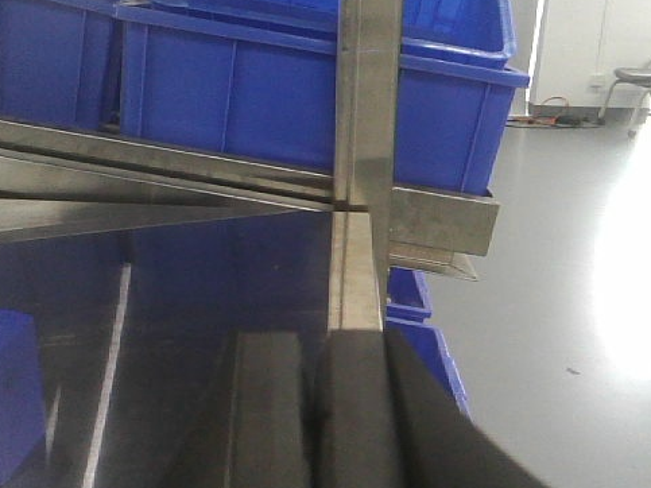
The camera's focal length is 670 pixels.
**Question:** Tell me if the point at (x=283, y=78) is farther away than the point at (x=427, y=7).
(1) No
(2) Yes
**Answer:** 1

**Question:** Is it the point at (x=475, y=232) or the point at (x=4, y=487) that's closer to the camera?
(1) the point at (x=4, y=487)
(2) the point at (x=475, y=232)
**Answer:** 1

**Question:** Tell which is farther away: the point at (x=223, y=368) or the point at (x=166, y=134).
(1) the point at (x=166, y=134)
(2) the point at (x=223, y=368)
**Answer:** 1

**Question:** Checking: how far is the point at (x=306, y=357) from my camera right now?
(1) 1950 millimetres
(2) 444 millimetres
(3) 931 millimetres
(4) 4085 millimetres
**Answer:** 2

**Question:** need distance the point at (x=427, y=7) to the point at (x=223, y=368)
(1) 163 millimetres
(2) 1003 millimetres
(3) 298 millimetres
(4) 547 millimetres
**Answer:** 2

